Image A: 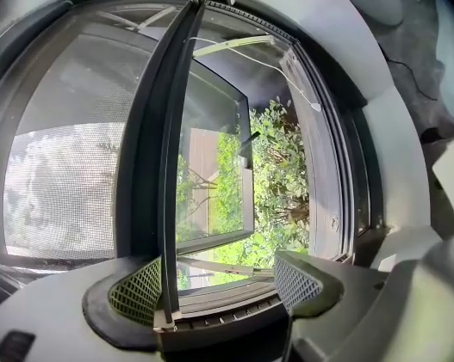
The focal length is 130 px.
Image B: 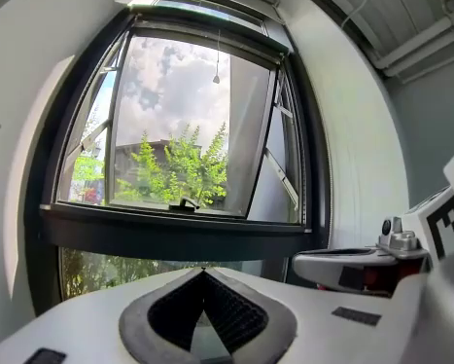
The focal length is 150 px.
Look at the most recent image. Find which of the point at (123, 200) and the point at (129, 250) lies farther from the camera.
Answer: The point at (123, 200)
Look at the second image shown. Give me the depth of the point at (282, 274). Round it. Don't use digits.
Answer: Nineteen inches
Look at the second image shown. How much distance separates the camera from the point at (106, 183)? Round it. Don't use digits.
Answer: Nineteen inches
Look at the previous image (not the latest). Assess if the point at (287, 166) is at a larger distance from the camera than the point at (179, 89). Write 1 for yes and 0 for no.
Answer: 1
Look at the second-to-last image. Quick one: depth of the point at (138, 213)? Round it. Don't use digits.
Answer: Four inches
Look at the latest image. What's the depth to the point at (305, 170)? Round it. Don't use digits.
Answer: Eighteen inches
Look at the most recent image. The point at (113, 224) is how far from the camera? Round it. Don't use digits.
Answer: Nine inches
